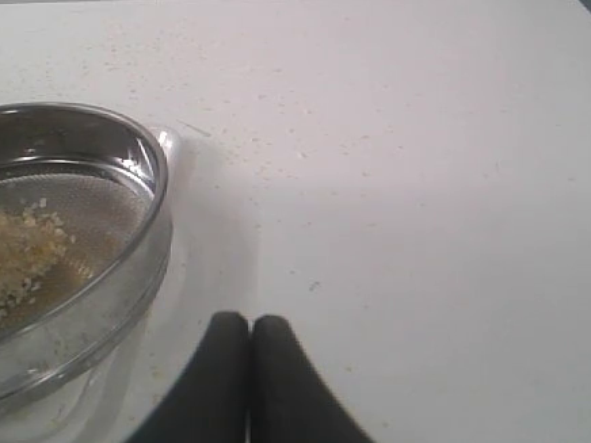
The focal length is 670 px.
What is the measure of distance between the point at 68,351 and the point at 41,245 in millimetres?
95

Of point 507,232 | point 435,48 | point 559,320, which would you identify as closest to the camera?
point 559,320

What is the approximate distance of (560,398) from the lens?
316 millimetres

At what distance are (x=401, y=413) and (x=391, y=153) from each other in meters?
0.205

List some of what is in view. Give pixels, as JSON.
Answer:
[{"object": "mesh", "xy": [90, 225]}]

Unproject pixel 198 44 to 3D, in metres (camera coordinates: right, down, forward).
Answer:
(-0.090, -0.166, 0.613)

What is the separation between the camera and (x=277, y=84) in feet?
1.790

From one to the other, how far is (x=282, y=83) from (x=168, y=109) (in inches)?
3.82

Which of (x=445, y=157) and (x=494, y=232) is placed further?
(x=445, y=157)

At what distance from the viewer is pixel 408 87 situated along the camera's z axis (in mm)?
534

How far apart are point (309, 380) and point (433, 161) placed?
0.380m

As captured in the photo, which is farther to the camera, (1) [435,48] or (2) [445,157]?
(1) [435,48]

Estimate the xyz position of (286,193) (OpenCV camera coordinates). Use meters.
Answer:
(-0.006, -0.019, 0.436)

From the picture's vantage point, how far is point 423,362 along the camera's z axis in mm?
332

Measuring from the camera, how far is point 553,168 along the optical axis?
1.465 ft

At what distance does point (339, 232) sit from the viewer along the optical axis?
0.405 meters

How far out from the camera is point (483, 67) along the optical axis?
0.556 meters

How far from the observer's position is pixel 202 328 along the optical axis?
1.148 ft
